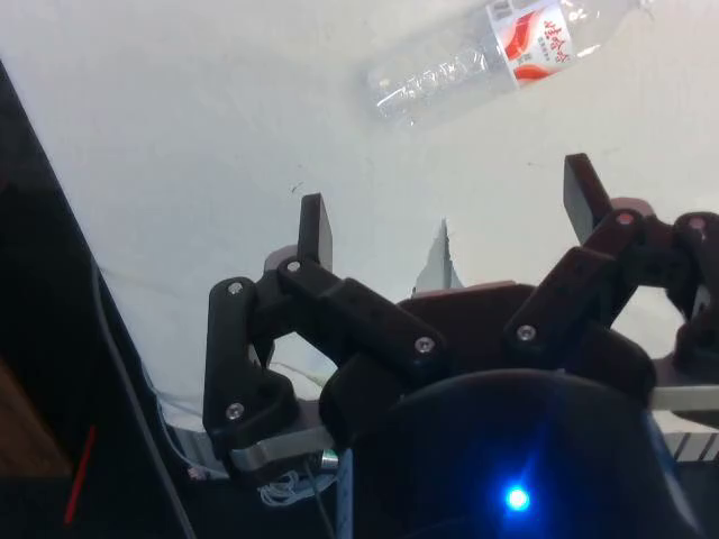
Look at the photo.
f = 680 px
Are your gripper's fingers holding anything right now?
No, there is nothing held between the fingers.
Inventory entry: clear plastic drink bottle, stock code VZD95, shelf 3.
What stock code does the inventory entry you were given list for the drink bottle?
The stock code listed is VZD95.
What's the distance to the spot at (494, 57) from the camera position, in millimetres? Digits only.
512
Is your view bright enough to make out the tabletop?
Yes, the pale tabletop is well lit and easy to make out.
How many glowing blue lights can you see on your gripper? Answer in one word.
One
